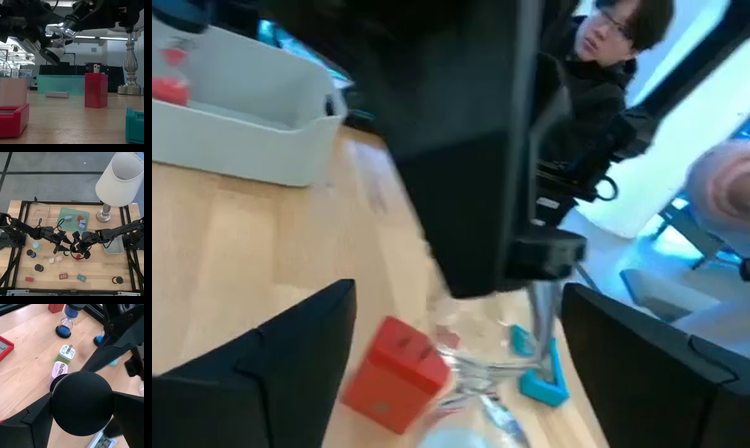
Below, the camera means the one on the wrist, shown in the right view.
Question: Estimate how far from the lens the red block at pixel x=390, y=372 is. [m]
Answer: 0.211m

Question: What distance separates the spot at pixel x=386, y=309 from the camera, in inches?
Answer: 12.2in

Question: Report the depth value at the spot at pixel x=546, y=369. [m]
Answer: 0.327m

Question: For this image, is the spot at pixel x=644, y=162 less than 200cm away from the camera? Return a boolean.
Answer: False

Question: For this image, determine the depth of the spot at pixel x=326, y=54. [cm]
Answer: 9.0cm

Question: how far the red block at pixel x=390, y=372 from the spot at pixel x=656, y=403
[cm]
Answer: 16.3cm

